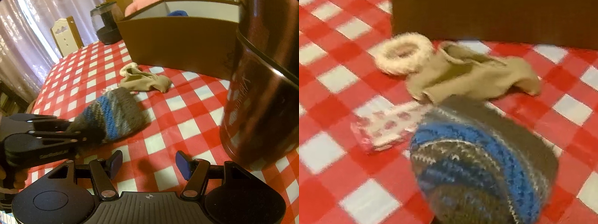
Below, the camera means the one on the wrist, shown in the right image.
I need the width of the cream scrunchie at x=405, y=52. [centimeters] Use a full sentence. The breadth of the cream scrunchie at x=405, y=52 is about 4.9 cm.
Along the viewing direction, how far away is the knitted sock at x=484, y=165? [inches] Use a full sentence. The knitted sock at x=484, y=165 is at a depth of 6.1 in.
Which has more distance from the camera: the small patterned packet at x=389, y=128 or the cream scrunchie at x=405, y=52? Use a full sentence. Checking the cream scrunchie at x=405, y=52 against the small patterned packet at x=389, y=128, the farther from the camera turns out to be the cream scrunchie.
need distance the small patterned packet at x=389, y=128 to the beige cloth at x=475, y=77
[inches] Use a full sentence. Taking depth into account, the small patterned packet at x=389, y=128 and the beige cloth at x=475, y=77 are 2.9 in apart.
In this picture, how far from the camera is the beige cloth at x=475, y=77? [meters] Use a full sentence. Looking through the camera, the beige cloth at x=475, y=77 is about 0.245 m away.
